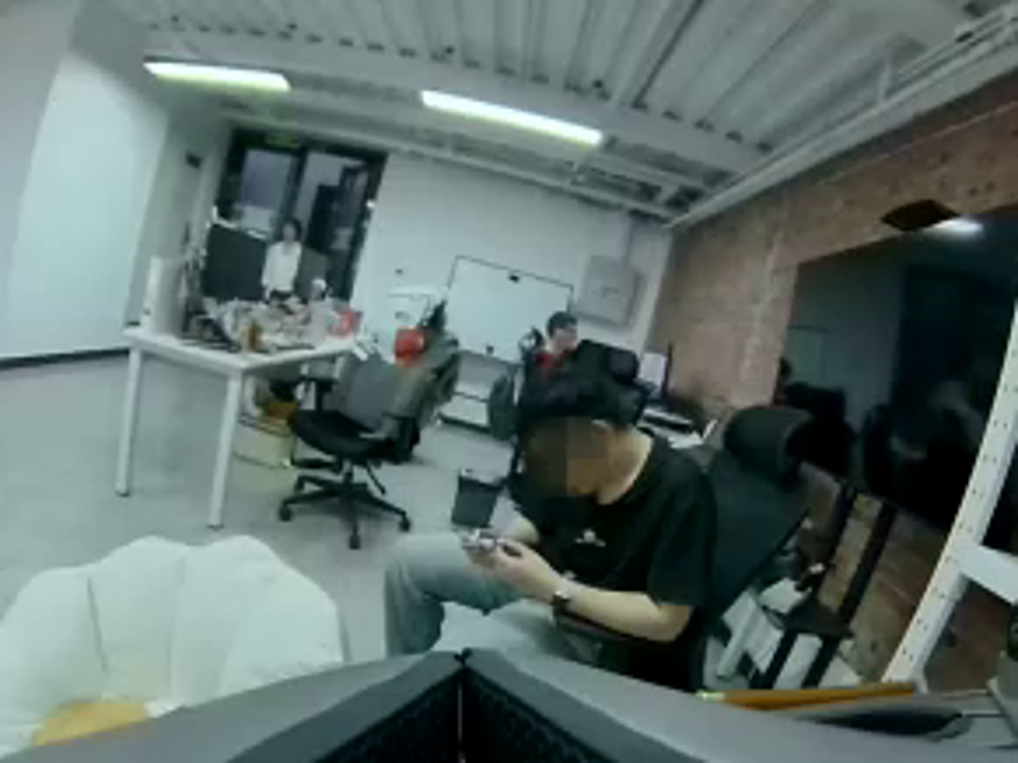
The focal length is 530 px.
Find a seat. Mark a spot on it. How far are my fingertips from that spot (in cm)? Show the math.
Where the fingertips would meet: at (499, 642), depth: about 11.0 cm
Seat: at (362, 435), depth: about 249.3 cm
Ahead = object depth - fingertip depth = 249.3 - 11.0 = 238.3 cm
Right of the fingertips: about -48.3 cm
Down from the fingertips: about 13.1 cm
Total distance = sqrt(ahead^2 + right^2 + down^2) = sqrt(238.3^2 + (-48.3)^2 + 13.1^2) = 243.5 cm
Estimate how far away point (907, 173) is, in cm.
177.9
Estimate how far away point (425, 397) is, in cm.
249.9
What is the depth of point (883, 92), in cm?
183.5
